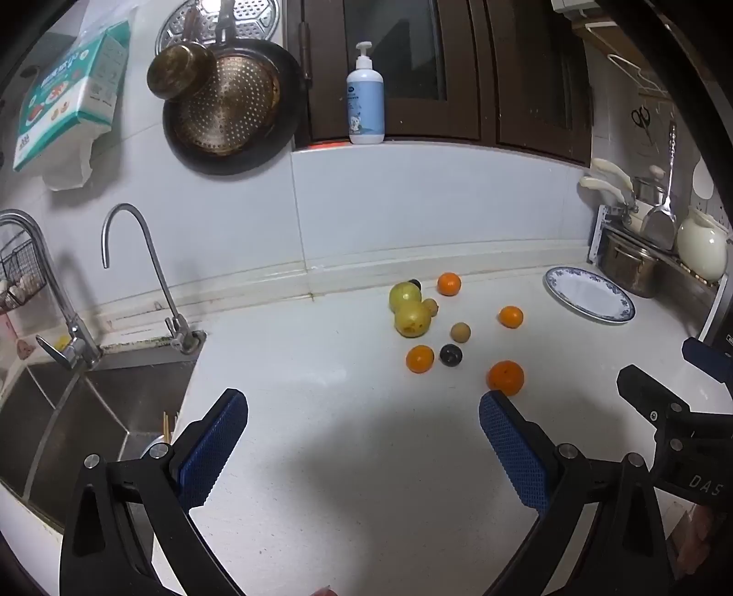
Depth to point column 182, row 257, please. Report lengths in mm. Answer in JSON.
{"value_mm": 407}
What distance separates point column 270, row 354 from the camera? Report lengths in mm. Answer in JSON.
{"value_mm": 357}
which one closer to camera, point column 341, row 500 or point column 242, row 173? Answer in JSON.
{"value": "point column 341, row 500"}
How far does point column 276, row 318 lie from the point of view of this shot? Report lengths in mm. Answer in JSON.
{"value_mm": 427}
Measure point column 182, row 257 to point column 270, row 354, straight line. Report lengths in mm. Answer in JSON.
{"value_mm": 246}
